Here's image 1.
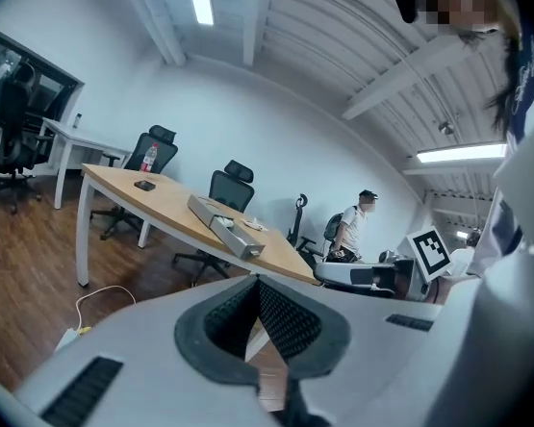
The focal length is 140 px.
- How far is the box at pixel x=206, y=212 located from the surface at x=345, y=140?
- Estimated: 8 feet.
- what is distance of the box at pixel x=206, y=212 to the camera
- It's 2 feet away.
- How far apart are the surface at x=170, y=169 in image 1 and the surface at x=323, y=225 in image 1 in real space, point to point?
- Looks like 8 feet.
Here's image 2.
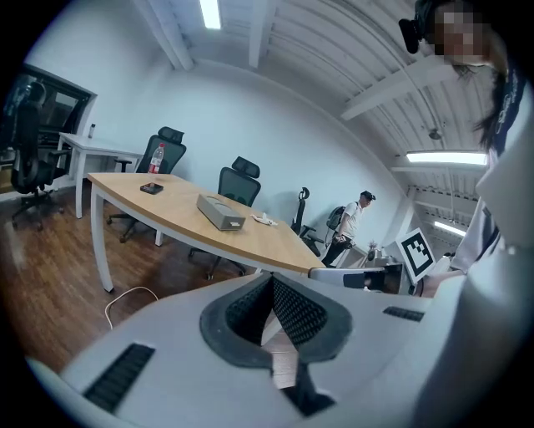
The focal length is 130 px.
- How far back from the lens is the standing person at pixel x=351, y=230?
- Around 5 feet.
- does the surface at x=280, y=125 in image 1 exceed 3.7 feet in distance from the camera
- yes
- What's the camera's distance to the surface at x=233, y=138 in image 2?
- 6 feet or so.
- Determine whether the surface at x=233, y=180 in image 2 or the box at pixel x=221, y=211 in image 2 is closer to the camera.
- The closer one is the box at pixel x=221, y=211 in image 2.
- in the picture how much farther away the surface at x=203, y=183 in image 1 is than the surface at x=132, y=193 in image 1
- Looks like 5 feet.
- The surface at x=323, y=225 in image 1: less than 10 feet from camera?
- yes
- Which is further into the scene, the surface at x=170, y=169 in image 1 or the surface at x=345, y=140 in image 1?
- The surface at x=345, y=140 in image 1 is the more distant one.
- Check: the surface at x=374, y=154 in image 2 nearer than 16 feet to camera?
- yes
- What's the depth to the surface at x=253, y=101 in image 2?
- I'd estimate 5 feet.
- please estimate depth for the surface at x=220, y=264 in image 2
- Somewhere near 4 feet.
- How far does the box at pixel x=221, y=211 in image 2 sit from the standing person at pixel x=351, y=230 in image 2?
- approx 6 feet
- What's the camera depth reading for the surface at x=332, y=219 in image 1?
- Looks like 7 feet.
